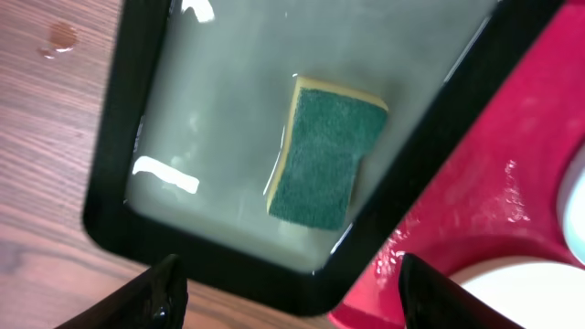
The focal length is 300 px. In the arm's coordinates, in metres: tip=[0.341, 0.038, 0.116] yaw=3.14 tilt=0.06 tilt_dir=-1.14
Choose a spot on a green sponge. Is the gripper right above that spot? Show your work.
Green sponge: pixel (325, 156)
Where the gripper would land: (295, 158)
Gap right in the image ≈ 0.018 m
Gap up in the image ≈ 0.003 m
Image right, in the arm's axes = (cos(yaw), sin(yaw)) = (cos(3.14), sin(3.14)) = (-1.000, 0.002)
Image up, in the arm's axes = (-sin(yaw), cos(yaw)) = (-0.002, -1.000)
Move = gap right · image right + gap up · image up = 0.018 · (-1.000, 0.002) + 0.003 · (-0.002, -1.000) = (-0.018, -0.003) m
Goal = tip + move = (0.341, 0.038) + (-0.018, -0.003) = (0.323, 0.035) m
Length of the move = √((-0.018)² + (-0.003)²) = 0.018 m
Lined up (within 0.02 m)? 0.018 < 0.02, so yes
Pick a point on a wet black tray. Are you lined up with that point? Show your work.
Wet black tray: pixel (120, 164)
Where the gripper would land: (295, 158)
Gap right in the image ≈ -0.120 m
Gap up in the image ≈ -0.011 m
Image right, in the arm's axes = (cos(yaw), sin(yaw)) = (cos(3.14), sin(3.14)) = (-1.000, 0.002)
Image up, in the arm's axes = (-sin(yaw), cos(yaw)) = (-0.002, -1.000)
Move = gap right · image right + gap up · image up = -0.120 · (-1.000, 0.002) + (-0.011) · (-0.002, -1.000) = (0.120, 0.011) m
Goal = tip + move = (0.341, 0.038) + (0.120, 0.011) = (0.461, 0.049) m
Length of the move = √(0.120² + 0.011²) = 0.121 m
Lined up (within 0.02 m)? 0.121 ≥ 0.02, so no
